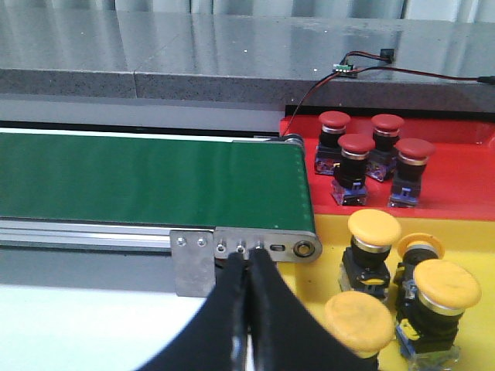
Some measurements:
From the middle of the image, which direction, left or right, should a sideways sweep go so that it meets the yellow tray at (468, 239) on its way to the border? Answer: right
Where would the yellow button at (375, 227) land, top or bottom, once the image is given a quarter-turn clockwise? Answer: bottom
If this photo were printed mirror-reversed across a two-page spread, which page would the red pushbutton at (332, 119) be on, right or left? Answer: left
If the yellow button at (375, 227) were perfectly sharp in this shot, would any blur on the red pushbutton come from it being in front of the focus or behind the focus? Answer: behind the focus
